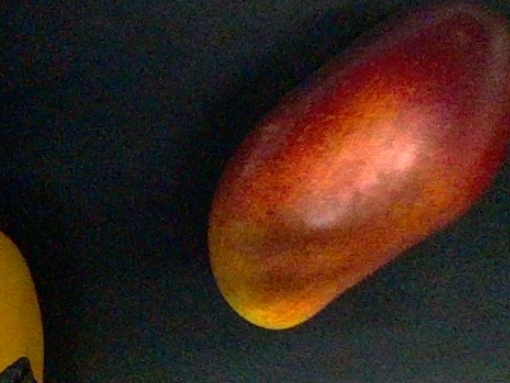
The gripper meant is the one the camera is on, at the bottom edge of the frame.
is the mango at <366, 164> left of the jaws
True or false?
false
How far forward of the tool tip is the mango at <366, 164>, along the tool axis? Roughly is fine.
7 cm
